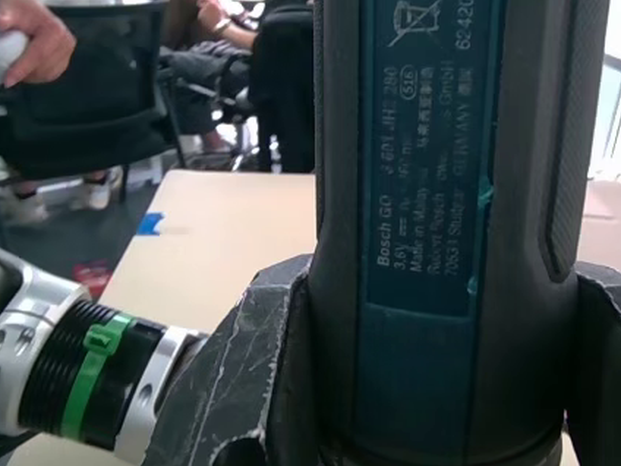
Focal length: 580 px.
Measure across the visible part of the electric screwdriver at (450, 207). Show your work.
Physical size ≈ 3.1 cm
Edges: (318, 205), (580, 209)
Apparent size = √((580 - 318)² + (209 - 205)²) = 262 px
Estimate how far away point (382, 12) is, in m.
0.061
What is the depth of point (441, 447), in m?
0.075
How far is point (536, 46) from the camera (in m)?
0.060
